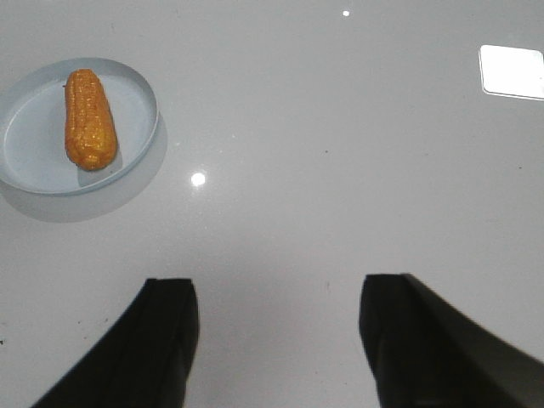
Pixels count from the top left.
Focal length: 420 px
- So how far away from us is the spot at pixel (442, 118) in this picture?
(A) 242 millimetres (B) 486 millimetres
- (B)
- From where the camera stands, is the spot at pixel (479, 392) or the spot at pixel (60, 153) closer?
(A) the spot at pixel (60, 153) (B) the spot at pixel (479, 392)
- (B)
- How far from the camera would you say the spot at pixel (86, 153) is?
(A) 208 millimetres (B) 582 millimetres (C) 413 millimetres (D) 293 millimetres
- (C)
- The spot at pixel (452, 24) is further than the spot at pixel (36, 255) by how much?
(A) 164 millimetres (B) 1284 millimetres (C) 647 millimetres (D) 326 millimetres
- (A)
- How far does the camera sit from the spot at pixel (79, 94)?
(A) 3178 millimetres (B) 857 millimetres (C) 1650 millimetres (D) 445 millimetres
- (D)
- what is distance between the spot at pixel (60, 153) and the spot at pixel (79, 94)
(A) 135 millimetres (B) 67 millimetres (C) 16 millimetres (D) 33 millimetres
- (B)
- how far between the spot at pixel (442, 118) and the spot at pixel (36, 255)
(A) 908 millimetres (B) 453 millimetres
- (B)
